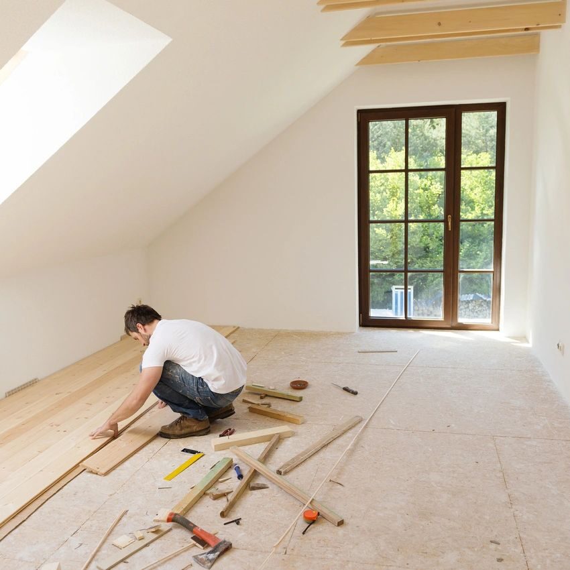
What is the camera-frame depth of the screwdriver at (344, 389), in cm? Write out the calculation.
Opposite edges: (332, 383), (357, 394)
Actual span across the view ≈ 19.4 cm
Span in pixels = √((357 − 332)² + (394 − 383)²) = 27 px
Focal length ≈ 570 px
Depth = focal length × actual span ÷ span in pixels = 570 × 19.4 ÷ 27 = 409.6 cm
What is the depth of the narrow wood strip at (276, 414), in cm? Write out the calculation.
Opposite edges: (248, 407), (303, 422)
Actual span across the view ≈ 36.2 cm
Span in pixels = √((303 − 248)² + (422 − 407)²) = 57 px
Depth = focal length × actual span ÷ span in pixels = 570 × 36.2 ÷ 57 = 362.0 cm
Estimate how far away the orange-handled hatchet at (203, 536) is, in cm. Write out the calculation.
Opposite edges: (160, 517), (225, 553)
Actual span across the view ≈ 29.7 cm
Span in pixels = √((225 − 160)² + (553 − 517)²) = 74 px
Depth = focal length × actual span ÷ span in pixels = 570 × 29.7 ÷ 74 = 228.8 cm
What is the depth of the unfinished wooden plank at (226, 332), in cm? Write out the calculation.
Opposite edges: (210, 326), (238, 327)
Actual span across the view ≈ 28.5 cm
Span in pixels = √((238 − 210)² + (327 − 326)²) = 28 px
Depth = focal length × actual span ÷ span in pixels = 570 × 28.5 ÷ 28 = 580.2 cm
